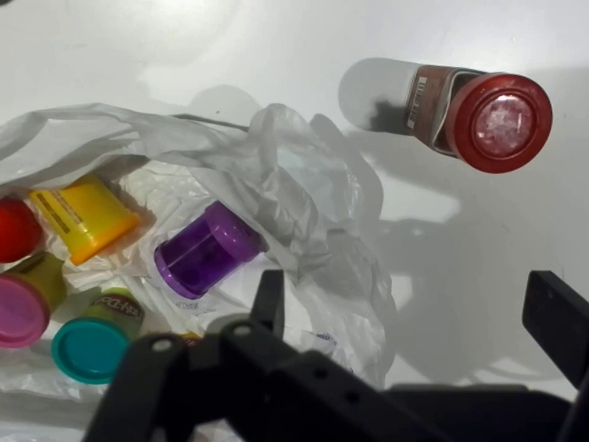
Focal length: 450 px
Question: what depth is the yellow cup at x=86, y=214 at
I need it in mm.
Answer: The camera is 284 millimetres from the yellow cup at x=86, y=214.

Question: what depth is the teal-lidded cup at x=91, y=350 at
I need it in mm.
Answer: The camera is 308 millimetres from the teal-lidded cup at x=91, y=350.

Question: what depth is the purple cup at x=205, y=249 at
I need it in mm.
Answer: The camera is 295 millimetres from the purple cup at x=205, y=249.

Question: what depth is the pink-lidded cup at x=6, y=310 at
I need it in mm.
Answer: The camera is 298 millimetres from the pink-lidded cup at x=6, y=310.

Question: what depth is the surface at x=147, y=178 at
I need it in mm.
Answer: The camera is 315 millimetres from the surface at x=147, y=178.

